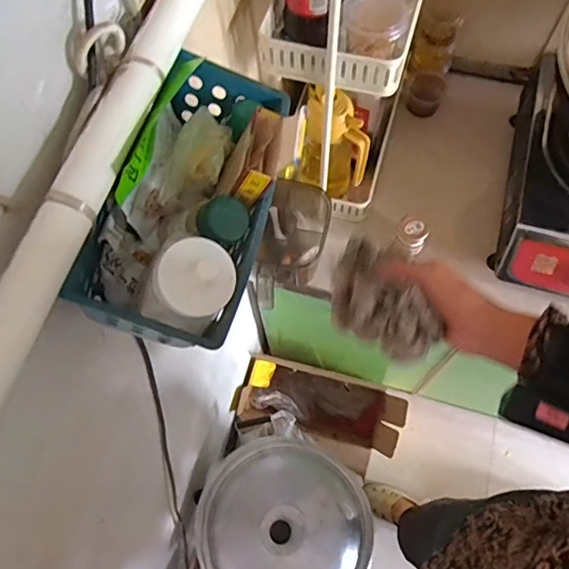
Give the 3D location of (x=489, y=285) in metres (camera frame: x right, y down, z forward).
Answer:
(0.296, 0.002, 0.740)

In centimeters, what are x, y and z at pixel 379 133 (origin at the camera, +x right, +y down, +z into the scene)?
(15.0, -23.7, 80.4)

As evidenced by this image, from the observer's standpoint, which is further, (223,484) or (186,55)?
(223,484)

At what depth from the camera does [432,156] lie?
832 mm

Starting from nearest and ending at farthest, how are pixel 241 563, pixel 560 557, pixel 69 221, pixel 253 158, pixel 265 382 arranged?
pixel 560 557
pixel 69 221
pixel 253 158
pixel 241 563
pixel 265 382

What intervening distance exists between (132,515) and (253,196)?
18.94 inches

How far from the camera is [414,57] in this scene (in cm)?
85.1

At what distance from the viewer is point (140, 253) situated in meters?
0.44

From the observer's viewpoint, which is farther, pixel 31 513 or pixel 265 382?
pixel 265 382

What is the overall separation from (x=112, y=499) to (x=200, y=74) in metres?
0.47

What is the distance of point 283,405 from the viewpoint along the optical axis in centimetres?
120.1

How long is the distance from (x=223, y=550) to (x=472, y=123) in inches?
32.70

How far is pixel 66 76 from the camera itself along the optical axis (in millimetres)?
350

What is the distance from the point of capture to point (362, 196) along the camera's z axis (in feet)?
2.60

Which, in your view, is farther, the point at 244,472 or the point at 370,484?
the point at 370,484

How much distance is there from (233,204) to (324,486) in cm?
66.6

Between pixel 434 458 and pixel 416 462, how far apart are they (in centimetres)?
4.7

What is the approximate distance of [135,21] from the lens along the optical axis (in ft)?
1.30

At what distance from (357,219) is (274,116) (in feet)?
1.33

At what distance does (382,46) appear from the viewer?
53.7cm

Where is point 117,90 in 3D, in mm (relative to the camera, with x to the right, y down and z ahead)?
(-115, -133, 352)

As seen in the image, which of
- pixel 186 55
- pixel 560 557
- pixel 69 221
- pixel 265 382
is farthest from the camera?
pixel 265 382

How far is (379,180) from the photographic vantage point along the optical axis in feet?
2.62
